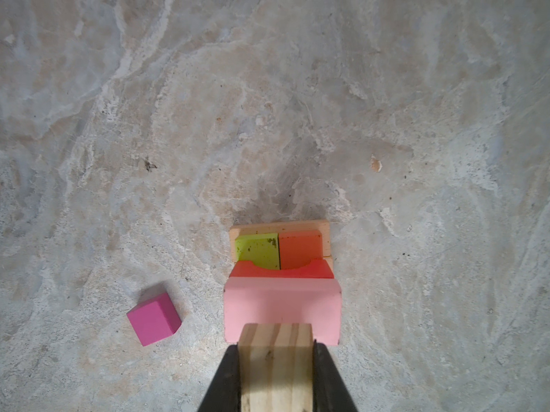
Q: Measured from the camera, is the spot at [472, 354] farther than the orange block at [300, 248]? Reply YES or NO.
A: YES
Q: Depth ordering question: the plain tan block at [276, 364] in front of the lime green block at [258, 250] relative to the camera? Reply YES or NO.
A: YES
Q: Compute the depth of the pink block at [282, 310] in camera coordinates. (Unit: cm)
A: 11.5 cm
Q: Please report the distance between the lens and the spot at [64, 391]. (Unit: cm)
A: 21.2 cm
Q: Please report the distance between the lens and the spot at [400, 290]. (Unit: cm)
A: 18.8 cm
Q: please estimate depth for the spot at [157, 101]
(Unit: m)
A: 0.186 m
